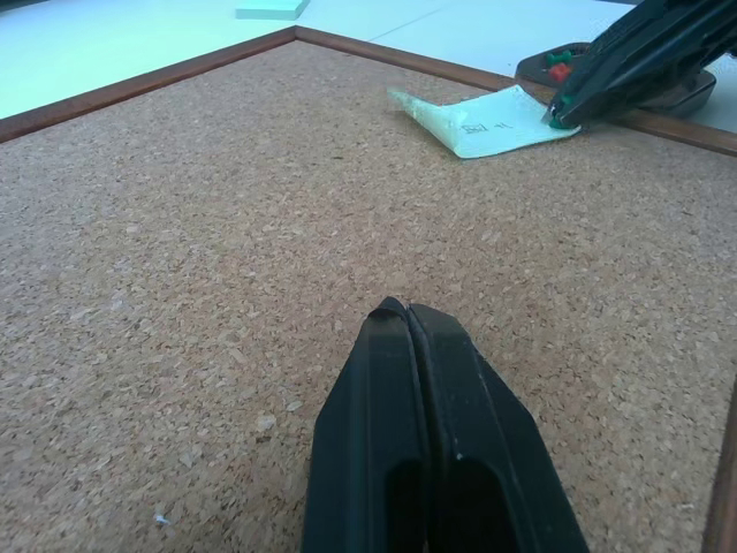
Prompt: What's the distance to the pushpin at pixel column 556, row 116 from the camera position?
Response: 0.189 m

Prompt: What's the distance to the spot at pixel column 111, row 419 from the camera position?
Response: 0.096 m

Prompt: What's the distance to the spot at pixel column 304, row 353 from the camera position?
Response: 0.109 m

